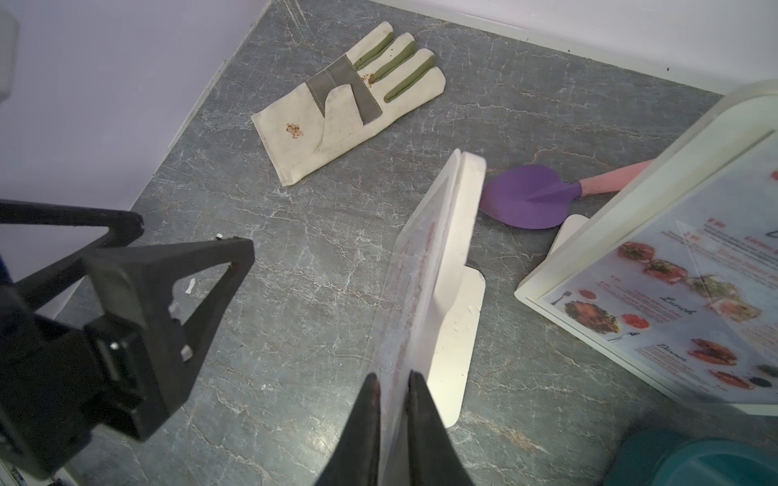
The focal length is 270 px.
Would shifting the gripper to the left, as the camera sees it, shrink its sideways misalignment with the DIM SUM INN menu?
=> no
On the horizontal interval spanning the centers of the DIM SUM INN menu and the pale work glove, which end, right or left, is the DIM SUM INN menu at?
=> right
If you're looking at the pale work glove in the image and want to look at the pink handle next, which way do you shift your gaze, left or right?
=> right
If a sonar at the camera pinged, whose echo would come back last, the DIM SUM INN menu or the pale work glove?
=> the pale work glove
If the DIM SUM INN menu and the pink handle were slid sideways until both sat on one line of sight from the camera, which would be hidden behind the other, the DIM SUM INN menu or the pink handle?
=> the pink handle
